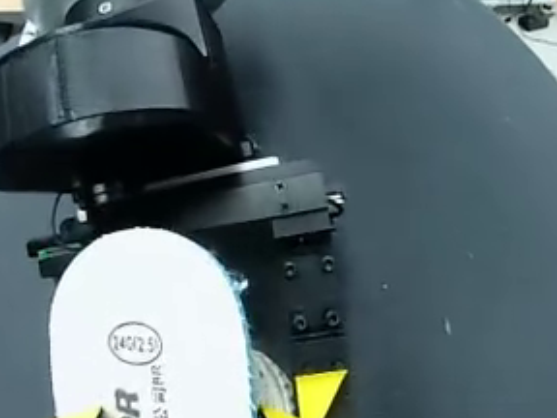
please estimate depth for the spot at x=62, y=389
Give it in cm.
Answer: 9.6 centimetres
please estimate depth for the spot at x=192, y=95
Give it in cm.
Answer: 9.4 centimetres
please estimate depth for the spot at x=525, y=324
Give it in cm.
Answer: 16.5 centimetres
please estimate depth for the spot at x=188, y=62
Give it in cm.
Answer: 9.7 centimetres
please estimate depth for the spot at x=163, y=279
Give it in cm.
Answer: 9.3 centimetres
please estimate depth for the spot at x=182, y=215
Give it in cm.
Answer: 14.1 centimetres
